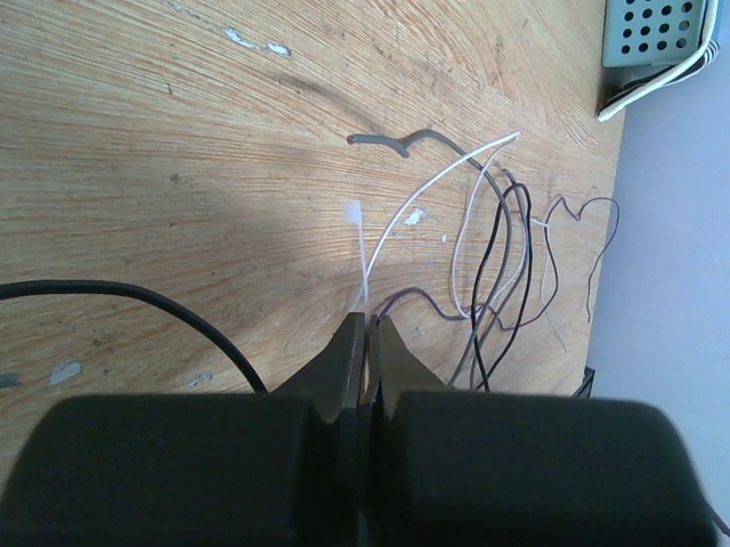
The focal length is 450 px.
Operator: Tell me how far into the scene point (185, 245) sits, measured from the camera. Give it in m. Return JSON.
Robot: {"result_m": 0.127}
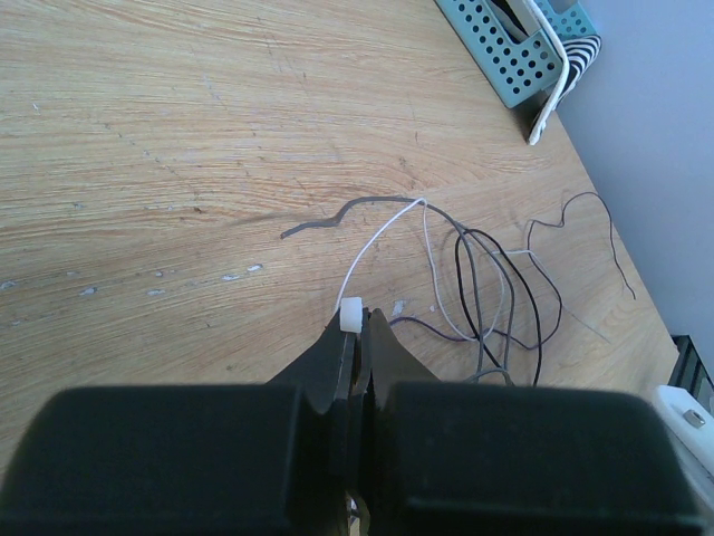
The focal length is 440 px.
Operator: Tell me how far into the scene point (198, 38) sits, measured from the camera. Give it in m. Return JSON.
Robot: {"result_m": 0.265}
